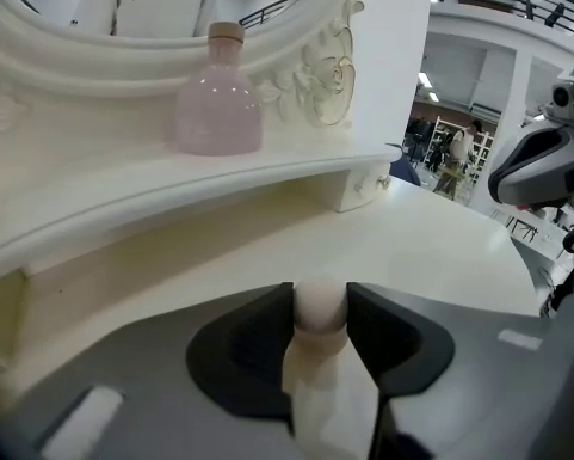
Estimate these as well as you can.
Quick one: depth of point <362, 126>? (Unit: cm) Number only.

40.3

Depth reading at point <196, 122>? (Unit: cm) Number only.

11.8

i need the depth for point <392, 203>
(Unit: cm) Number only.

28.4

Estimate the distance from the camera to point <450, 240>. (Unit: cm) Number only.

21.1

point <208, 122> further from lens than point <313, 56>
Answer yes or no.

No.

What is the Euclidean distance between point <392, 203> and point <313, 56>? (Unit: cm) Number only.

27.7

Tell me the distance between the camera and point <259, 239>. (Unit: cm) Number only.

19.9

